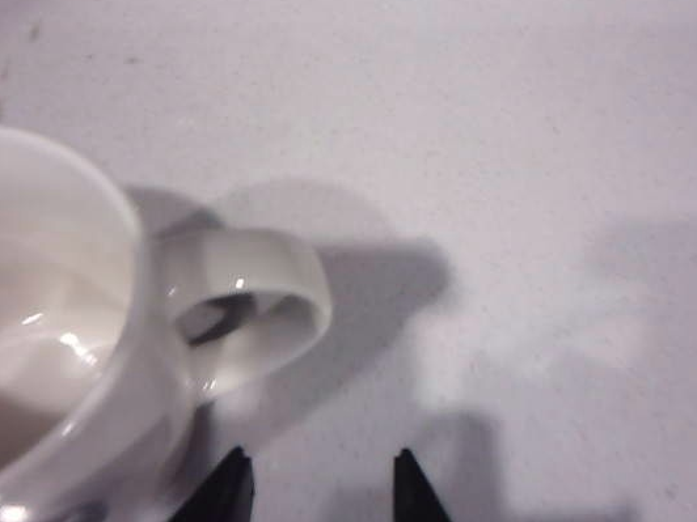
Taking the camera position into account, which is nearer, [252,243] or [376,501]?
[252,243]

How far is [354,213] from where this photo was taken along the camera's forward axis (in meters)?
0.237

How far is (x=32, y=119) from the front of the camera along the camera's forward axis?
0.252 metres

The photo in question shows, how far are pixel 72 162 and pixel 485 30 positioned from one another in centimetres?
23.0

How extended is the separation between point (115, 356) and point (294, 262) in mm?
46

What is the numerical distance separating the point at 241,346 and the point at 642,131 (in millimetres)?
207

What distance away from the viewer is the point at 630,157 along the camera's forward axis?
260 mm

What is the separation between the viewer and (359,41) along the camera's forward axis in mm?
287

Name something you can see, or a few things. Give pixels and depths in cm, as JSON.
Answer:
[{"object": "mug", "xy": [34, 319], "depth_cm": 19.9}]

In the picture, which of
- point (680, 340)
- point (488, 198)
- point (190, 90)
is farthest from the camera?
point (190, 90)

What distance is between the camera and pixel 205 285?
13.1 cm

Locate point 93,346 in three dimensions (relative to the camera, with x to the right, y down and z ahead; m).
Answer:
(-0.083, 0.028, 0.202)

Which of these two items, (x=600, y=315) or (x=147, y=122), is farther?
(x=147, y=122)

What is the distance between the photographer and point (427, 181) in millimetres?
247

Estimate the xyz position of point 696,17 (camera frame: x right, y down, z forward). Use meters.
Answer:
(0.190, -0.133, 0.313)

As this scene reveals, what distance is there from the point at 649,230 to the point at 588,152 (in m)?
0.044

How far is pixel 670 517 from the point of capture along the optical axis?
187 mm

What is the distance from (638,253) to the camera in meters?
0.235
